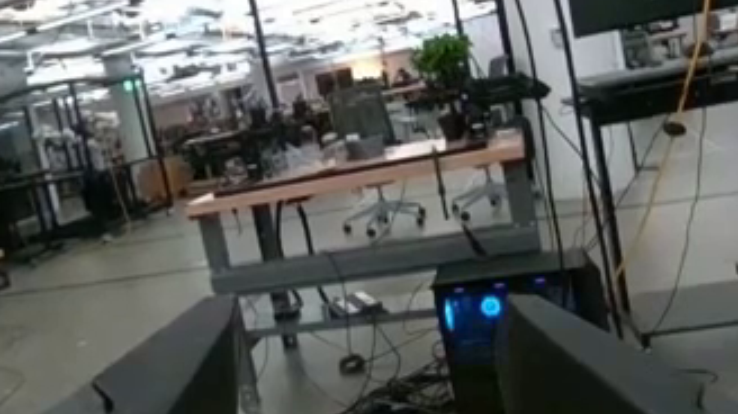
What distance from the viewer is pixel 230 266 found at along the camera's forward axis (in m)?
2.46

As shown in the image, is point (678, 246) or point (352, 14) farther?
point (352, 14)

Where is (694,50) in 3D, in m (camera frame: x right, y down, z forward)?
(0.998, -0.487, 2.336)

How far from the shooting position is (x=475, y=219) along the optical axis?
8.554 ft

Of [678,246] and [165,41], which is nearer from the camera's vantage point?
[678,246]

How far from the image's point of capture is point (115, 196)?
4.87 meters

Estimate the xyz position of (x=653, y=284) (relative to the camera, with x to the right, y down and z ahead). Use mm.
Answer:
(1098, 300, 2953)

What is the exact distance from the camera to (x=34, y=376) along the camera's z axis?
2980 mm

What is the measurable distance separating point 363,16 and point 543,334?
12.490 feet

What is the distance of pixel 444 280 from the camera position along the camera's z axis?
219.8cm

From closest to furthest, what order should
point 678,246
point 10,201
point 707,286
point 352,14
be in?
point 707,286 < point 678,246 < point 352,14 < point 10,201

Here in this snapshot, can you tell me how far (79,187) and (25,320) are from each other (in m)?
1.27

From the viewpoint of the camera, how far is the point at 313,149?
271.5cm

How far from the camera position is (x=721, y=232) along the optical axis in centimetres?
335.9

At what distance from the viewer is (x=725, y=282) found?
9.069 feet

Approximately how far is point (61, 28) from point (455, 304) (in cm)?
363.2

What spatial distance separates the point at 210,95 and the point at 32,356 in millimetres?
2216

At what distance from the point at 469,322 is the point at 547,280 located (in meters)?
0.26

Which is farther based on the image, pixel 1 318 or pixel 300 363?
pixel 1 318

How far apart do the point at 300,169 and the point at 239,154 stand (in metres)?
0.34

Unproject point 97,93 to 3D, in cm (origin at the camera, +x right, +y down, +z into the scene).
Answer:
(-183.1, -76.7, 470.9)

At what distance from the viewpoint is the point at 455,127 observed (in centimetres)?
234.9

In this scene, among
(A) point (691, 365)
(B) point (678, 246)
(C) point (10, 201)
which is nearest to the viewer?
(A) point (691, 365)
